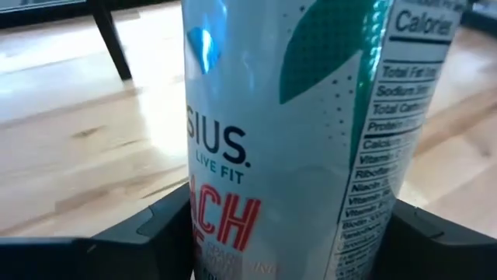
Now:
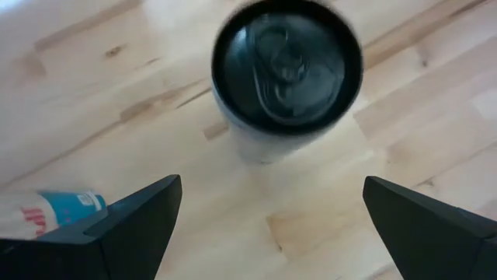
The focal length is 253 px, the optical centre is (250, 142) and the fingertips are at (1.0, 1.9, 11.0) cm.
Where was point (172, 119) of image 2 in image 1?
[128, 212]
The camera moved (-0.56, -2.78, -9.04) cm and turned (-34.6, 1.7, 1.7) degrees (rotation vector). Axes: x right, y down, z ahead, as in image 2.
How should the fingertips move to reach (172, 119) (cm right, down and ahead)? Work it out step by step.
In image 1: (128, 212)
Lens distortion: small
Corrected for the turn = (128, 212) rotated by (34.6, -1.7, -1.7) degrees = (116, 58)
Disparity in y = 58 - 119 = -61 px
Pixels from centre = 58 - 142 = -84 px
Depth = (focal length * move down - pixels from centre * move ahead) / disparity = (253 * (-2.78) - (-84) * (-9.04)) / (-61) = (-703.34 - 759.36) / (-61) = -1462.7 / (-61) = 24.0 cm
Right of the camera = (x - centre x) * depth / focal length = (172 - 250) * 24.0 / 253 = -7.4 cm
Down from the camera = (y - centre y) * depth / focal length = (119 - 142) * 24.0 / 253 = -2.2 cm
Offset = (right, down, depth) - fingertips = (-7.4, -2.2, 24.0) - (1.0, 1.9, 11.0) = (-8.4, -4.1, 13.0) cm
Between the fingers? no
